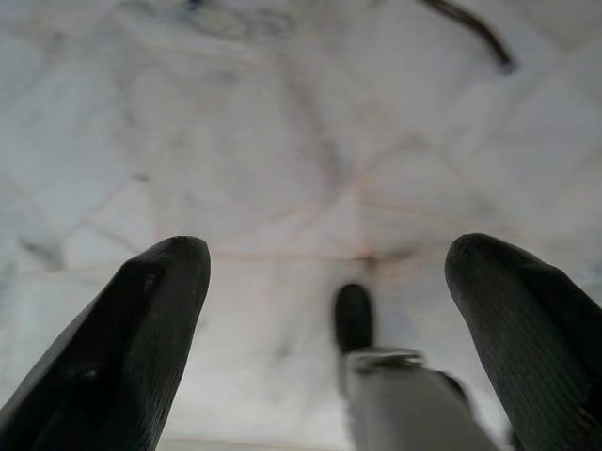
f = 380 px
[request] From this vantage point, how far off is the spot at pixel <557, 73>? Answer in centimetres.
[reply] It's about 78.7 centimetres away.
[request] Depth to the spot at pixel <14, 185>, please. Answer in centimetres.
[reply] I'd say 80.5 centimetres.
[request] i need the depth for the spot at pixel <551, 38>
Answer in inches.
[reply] It's roughly 31.3 inches from the lens.
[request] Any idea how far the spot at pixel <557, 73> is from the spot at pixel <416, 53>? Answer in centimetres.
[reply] roughly 29.4 centimetres
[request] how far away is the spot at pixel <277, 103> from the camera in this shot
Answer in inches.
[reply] That's 30.6 inches.
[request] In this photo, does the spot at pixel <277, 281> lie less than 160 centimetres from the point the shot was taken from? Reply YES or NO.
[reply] YES
